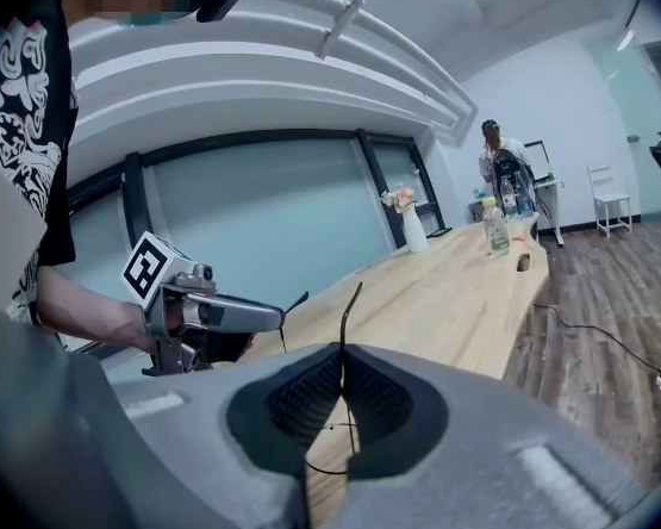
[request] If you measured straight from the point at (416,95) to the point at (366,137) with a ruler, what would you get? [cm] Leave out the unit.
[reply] 86.8
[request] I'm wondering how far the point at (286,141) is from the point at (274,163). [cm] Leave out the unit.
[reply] 23.3
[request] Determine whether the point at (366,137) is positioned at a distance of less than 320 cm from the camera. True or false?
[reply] True
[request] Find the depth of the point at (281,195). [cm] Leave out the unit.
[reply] 115.3
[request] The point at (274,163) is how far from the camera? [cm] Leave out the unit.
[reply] 112.7
